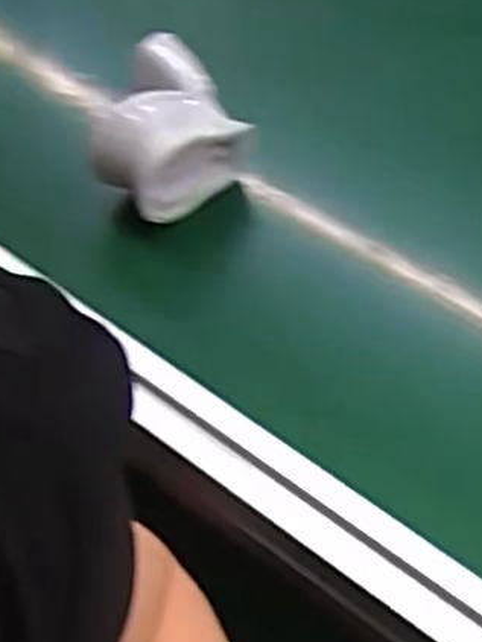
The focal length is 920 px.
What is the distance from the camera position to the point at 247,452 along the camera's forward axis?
0.489 meters

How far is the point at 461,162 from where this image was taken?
1.261m

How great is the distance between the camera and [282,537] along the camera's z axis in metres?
0.456

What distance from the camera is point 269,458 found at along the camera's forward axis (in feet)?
1.589

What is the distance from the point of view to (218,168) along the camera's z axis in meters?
0.595

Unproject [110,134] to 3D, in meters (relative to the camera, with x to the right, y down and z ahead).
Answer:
(-0.078, -0.111, 0.566)

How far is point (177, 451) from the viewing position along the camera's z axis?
486mm

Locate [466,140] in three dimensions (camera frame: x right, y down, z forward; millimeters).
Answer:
(293, -233, 1203)

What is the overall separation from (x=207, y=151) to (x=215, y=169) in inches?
0.73

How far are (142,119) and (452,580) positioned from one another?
0.327 metres

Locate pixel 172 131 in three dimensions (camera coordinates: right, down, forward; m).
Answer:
(-0.041, -0.113, 0.567)

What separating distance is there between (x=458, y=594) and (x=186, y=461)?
15.5 cm

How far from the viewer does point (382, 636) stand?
445mm

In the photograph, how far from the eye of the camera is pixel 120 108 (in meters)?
0.577

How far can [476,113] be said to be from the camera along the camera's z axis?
113.8cm
